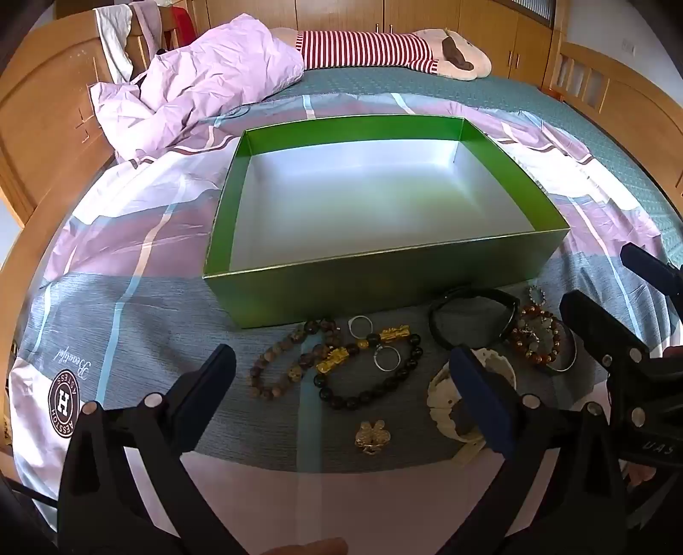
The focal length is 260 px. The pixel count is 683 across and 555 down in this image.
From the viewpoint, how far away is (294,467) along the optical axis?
0.134 metres

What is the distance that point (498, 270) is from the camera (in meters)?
0.182

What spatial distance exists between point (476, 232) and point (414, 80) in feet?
2.274

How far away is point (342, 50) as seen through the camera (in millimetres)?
691

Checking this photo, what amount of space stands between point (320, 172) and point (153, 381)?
0.950 feet

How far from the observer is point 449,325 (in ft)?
0.626

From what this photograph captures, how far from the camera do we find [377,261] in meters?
0.147

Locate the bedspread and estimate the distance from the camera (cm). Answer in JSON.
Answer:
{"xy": [127, 324], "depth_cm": 18.9}

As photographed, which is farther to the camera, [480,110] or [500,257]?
[480,110]

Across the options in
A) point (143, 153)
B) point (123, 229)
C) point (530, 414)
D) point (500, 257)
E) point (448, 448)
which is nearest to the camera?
point (530, 414)

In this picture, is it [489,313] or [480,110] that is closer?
[489,313]

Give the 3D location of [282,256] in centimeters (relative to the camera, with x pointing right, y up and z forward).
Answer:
(-5.3, 1.4, 23.4)

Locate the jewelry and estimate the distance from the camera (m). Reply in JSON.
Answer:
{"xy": [366, 363], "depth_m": 0.178}

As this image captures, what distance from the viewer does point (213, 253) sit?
152 millimetres

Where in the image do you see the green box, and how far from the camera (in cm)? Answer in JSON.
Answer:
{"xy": [376, 281], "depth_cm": 16.4}

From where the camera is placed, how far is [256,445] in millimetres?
142

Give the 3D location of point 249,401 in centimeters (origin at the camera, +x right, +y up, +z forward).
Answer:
(-6.4, -9.0, 16.1)

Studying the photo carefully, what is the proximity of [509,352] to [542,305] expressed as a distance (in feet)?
0.216

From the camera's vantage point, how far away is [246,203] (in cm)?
24.3

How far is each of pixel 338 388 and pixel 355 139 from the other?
26.3 centimetres
